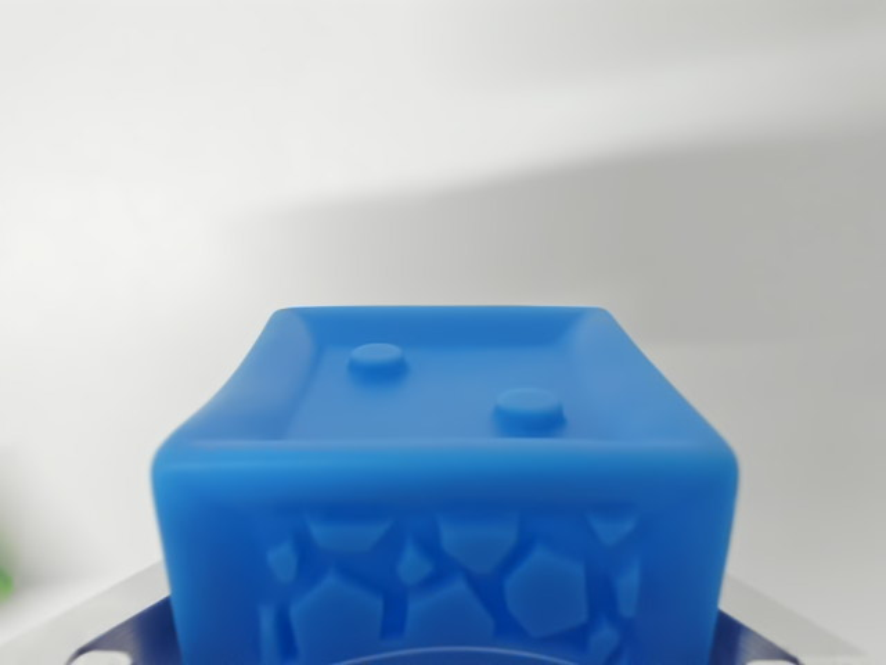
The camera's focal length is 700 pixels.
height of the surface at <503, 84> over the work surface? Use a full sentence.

Relative to the work surface, the height of the surface at <503, 84> is 0.0 cm.

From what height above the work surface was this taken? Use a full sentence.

The lens's height over the work surface is 20.4 cm.

